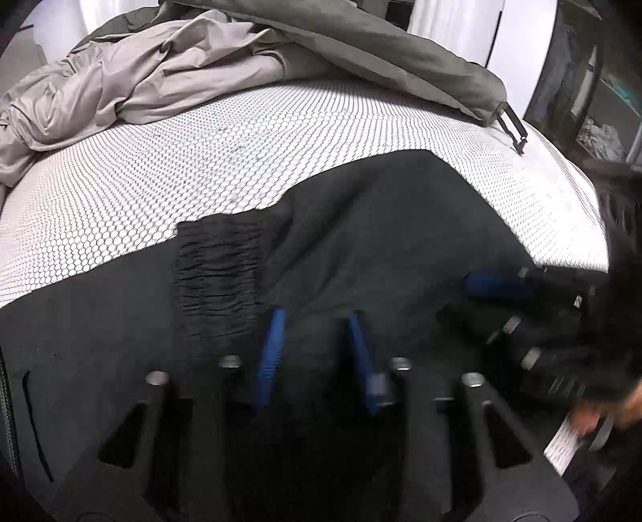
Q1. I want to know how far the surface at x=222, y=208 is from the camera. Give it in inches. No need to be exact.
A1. Somewhere near 8 in.

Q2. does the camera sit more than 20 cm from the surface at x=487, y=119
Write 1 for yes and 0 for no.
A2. 1

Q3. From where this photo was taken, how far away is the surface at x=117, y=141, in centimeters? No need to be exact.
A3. Roughly 29 cm.

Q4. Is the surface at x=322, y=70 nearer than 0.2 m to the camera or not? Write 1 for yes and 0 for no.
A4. 0

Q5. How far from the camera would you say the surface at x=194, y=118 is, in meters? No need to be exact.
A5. Estimated at 0.33 m.

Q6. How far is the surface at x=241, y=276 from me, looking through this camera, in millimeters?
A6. The camera is 158 mm from the surface at x=241, y=276.

